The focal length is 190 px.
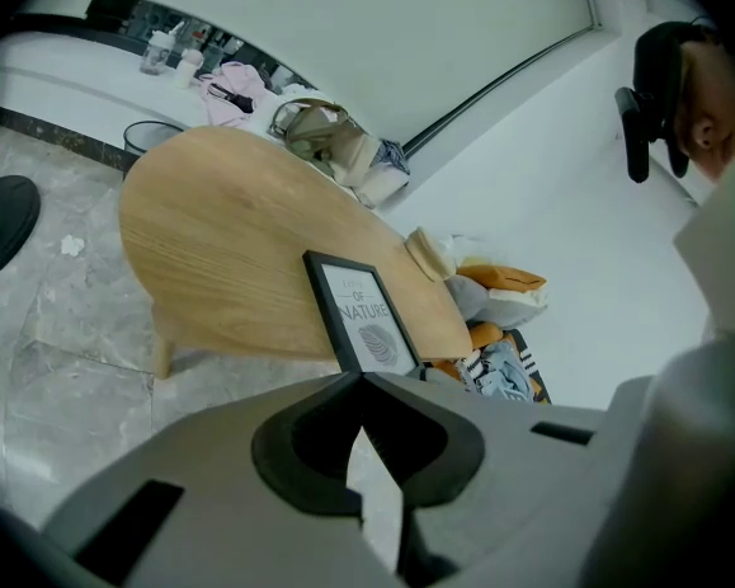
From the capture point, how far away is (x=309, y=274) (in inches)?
8.57

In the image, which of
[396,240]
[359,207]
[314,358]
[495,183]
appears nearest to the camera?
[314,358]

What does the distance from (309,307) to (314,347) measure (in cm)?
4.3

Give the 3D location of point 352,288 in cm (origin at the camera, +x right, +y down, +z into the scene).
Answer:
(-2.1, -0.7, 26.1)

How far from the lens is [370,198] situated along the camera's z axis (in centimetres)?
80.3

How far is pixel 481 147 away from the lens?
0.685m

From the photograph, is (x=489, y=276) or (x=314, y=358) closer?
(x=314, y=358)

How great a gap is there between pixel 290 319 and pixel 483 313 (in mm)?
916

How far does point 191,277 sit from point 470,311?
982 millimetres

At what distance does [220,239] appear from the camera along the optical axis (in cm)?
14.9

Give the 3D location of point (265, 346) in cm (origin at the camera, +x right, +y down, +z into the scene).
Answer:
(-8.0, 4.3, 13.9)

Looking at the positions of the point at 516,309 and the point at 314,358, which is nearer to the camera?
the point at 314,358

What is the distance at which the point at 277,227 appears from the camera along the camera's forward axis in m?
0.220

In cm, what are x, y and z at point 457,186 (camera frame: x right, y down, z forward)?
(47.3, -55.0, 85.9)

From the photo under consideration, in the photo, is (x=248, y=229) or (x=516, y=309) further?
(x=516, y=309)

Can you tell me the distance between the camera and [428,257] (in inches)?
24.82

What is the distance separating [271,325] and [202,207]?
0.472 ft

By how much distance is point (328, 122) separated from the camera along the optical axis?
20.49 inches

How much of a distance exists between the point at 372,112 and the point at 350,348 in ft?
3.343

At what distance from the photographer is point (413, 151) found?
0.871 metres

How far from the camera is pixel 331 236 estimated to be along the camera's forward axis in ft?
1.025

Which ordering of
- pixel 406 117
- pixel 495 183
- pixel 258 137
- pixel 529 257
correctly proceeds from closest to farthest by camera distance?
pixel 258 137, pixel 406 117, pixel 495 183, pixel 529 257

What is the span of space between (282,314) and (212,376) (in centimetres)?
44.0
